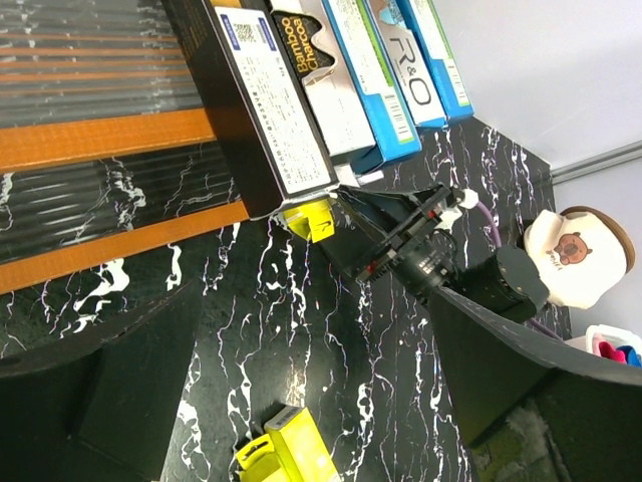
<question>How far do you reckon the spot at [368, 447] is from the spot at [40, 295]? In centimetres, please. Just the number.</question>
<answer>37.9</answer>
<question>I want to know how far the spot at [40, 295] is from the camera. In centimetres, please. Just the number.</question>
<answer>31.4</answer>
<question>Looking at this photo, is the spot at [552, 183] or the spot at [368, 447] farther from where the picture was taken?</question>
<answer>spot at [552, 183]</answer>
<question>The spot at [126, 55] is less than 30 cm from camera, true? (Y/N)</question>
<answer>N.</answer>
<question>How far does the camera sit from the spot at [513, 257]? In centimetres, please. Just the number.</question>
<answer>37.3</answer>
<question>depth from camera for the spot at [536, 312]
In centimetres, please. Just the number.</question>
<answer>36.1</answer>
